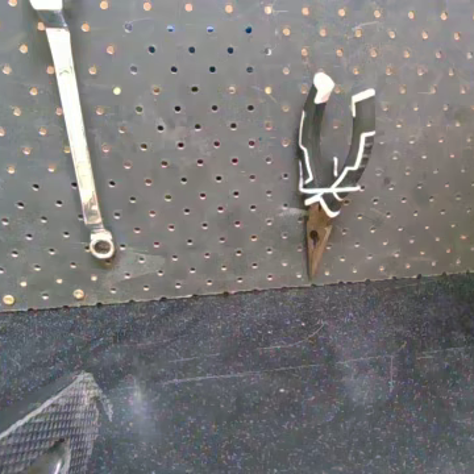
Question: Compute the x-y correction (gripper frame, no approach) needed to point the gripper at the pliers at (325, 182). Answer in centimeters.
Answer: 1 centimeter right, 4 centimeters down

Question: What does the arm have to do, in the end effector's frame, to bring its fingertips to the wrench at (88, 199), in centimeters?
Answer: 16 centimeters left, 4 centimeters down, 21 centimeters forward

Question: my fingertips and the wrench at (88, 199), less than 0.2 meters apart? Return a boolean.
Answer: False

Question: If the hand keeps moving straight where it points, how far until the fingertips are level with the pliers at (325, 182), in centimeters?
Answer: 25 centimeters

